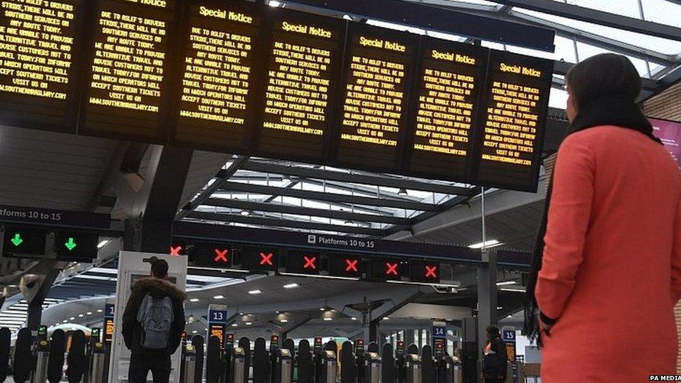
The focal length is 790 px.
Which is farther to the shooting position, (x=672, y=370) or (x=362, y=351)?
(x=362, y=351)

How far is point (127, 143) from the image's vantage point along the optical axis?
1357 cm

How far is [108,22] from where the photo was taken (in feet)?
24.5

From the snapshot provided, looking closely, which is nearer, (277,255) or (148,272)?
(148,272)

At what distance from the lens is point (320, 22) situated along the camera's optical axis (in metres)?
8.12

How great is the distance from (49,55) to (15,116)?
2.19 ft

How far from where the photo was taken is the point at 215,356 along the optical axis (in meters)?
17.6

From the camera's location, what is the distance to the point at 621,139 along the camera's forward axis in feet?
7.83

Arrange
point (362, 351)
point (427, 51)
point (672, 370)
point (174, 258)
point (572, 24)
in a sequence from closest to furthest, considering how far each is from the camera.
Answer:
point (672, 370) → point (427, 51) → point (174, 258) → point (572, 24) → point (362, 351)

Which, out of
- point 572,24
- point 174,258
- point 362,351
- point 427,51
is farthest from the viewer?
point 362,351

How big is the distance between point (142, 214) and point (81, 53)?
405 cm

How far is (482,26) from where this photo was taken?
9161mm

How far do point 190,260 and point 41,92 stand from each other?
8.99 m

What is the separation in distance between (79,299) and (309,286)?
82.0 ft

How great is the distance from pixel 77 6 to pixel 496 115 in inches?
179

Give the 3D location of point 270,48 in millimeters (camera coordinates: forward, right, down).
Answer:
(7918, -699, -1431)

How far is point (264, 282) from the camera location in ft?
122

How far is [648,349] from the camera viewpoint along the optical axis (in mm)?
2161

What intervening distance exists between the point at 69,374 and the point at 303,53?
13.3 m

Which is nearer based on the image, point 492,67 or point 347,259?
point 492,67

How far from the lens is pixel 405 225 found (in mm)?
29091

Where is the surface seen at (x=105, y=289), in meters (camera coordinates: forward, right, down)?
(48.46, -14.39, 5.99)

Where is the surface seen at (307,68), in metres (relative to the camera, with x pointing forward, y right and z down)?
(8.05, -0.34, -1.25)
